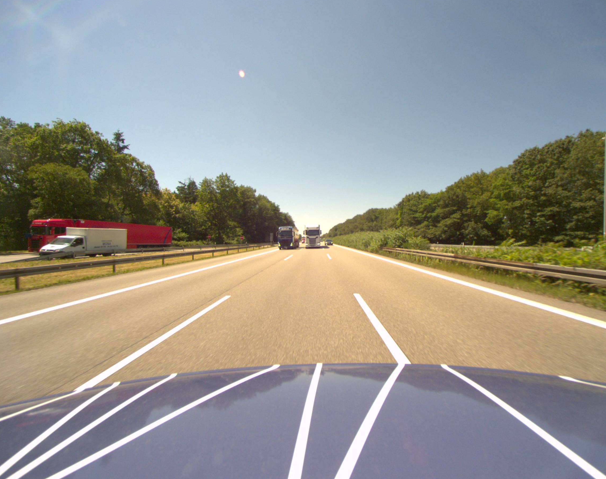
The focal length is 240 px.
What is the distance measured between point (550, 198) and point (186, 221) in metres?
86.2

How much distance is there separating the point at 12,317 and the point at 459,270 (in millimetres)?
13746

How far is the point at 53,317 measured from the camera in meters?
6.01

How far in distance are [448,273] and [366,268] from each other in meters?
3.94

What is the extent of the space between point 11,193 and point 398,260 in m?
52.6

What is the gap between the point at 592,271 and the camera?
526 centimetres

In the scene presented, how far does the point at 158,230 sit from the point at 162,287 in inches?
1406

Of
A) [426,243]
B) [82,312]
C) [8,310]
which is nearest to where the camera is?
[82,312]

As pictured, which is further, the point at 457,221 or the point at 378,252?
the point at 457,221

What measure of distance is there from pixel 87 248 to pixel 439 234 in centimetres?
7402

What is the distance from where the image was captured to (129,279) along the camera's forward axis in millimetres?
11716

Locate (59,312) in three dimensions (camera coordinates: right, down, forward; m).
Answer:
(-6.18, 1.87, 6.66)

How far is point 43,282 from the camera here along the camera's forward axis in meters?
14.2

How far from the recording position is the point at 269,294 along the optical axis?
751 cm

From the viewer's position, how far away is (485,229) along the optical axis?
5529cm

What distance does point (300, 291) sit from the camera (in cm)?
782

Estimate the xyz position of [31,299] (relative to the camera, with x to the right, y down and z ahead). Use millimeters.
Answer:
(-8386, 1879, 8167)

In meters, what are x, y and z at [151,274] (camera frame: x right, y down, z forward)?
(-7.88, 1.85, 13.40)

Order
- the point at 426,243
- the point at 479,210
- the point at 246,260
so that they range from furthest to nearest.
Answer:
the point at 479,210 → the point at 246,260 → the point at 426,243

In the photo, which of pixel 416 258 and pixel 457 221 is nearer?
pixel 416 258

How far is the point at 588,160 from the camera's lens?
35.5 metres

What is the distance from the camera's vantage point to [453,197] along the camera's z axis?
62.2 metres

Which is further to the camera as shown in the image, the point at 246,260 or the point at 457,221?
the point at 457,221
